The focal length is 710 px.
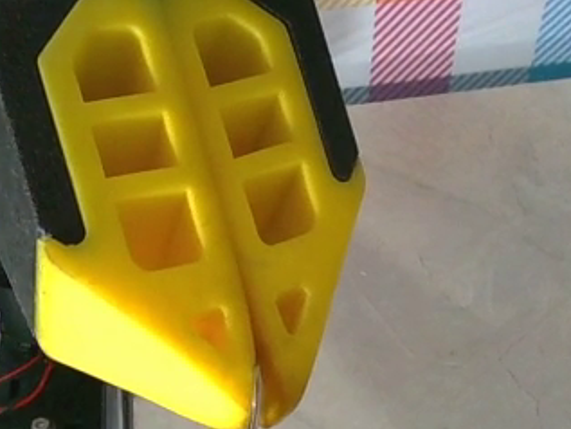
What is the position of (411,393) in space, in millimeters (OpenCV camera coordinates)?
(74, 107, 429)

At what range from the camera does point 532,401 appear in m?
0.43

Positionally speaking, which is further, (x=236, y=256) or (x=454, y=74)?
(x=454, y=74)

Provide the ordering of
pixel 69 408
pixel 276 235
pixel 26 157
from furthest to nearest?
pixel 69 408, pixel 276 235, pixel 26 157

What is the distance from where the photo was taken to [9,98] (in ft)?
0.29

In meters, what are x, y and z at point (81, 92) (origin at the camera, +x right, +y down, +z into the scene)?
(-0.028, -0.017, 0.094)

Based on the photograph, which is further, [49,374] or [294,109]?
[49,374]

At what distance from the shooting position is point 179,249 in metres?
0.10

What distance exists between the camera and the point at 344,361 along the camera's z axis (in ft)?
1.47

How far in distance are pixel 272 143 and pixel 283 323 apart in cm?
2.7

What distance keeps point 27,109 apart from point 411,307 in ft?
1.39

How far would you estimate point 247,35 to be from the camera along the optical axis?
0.10 metres

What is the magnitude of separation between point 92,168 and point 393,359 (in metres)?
0.39

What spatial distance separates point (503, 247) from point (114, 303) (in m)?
0.48

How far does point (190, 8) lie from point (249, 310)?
0.144ft

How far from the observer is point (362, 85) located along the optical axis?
76.7 cm

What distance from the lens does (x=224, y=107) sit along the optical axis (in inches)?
3.93

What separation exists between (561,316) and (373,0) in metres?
0.37

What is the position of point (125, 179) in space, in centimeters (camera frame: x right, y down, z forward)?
(-2.1, -0.5, 9.1)

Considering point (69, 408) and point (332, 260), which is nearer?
point (332, 260)

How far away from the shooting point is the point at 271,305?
98 mm

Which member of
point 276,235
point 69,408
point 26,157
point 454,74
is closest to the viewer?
point 26,157

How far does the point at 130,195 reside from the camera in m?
0.09
